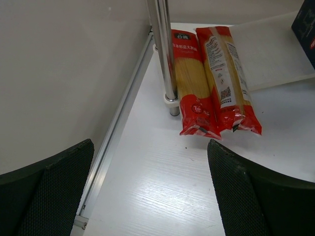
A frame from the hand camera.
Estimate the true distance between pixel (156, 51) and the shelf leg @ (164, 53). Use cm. 20.4 centimetres
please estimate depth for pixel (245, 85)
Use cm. 37.1 centimetres
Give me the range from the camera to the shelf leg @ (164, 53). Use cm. 31.0 centimetres
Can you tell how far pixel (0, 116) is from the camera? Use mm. 267 millimetres
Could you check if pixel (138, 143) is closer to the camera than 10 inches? No
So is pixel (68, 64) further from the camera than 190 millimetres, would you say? Yes
